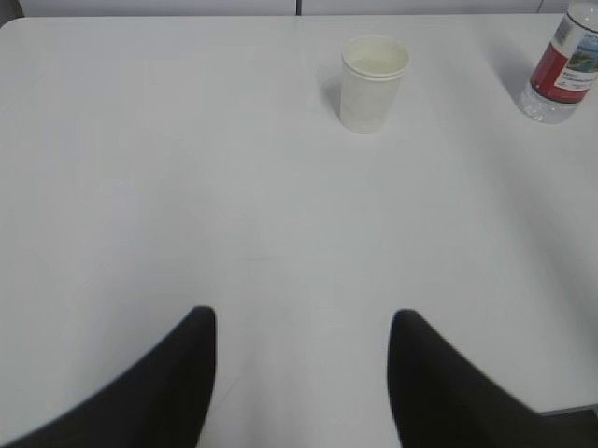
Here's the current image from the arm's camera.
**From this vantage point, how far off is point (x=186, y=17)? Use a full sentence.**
Point (x=186, y=17) appears at a camera distance of 66.1 centimetres.

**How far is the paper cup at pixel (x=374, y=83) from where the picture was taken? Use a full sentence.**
The distance from the camera to the paper cup at pixel (x=374, y=83) is 45.6 centimetres.

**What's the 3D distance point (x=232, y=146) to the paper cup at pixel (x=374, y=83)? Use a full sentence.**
The actual distance between point (x=232, y=146) and the paper cup at pixel (x=374, y=83) is close to 16.2 centimetres.

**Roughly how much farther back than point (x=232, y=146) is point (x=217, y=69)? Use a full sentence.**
Along the optical axis, point (x=217, y=69) is offset behind point (x=232, y=146) by 8.7 centimetres.

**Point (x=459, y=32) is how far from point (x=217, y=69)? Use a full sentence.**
The distance separating point (x=217, y=69) and point (x=459, y=32) is roughly 35.6 centimetres.

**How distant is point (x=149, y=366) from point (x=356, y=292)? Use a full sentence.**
The vector from point (x=356, y=292) to point (x=149, y=366) has a length of 31.5 centimetres.

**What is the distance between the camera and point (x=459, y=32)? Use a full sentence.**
From the lens, point (x=459, y=32) is about 67.2 centimetres away.

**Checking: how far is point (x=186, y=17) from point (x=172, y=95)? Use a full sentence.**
The real-world distance between point (x=186, y=17) and point (x=172, y=95) is approximately 18.3 centimetres.

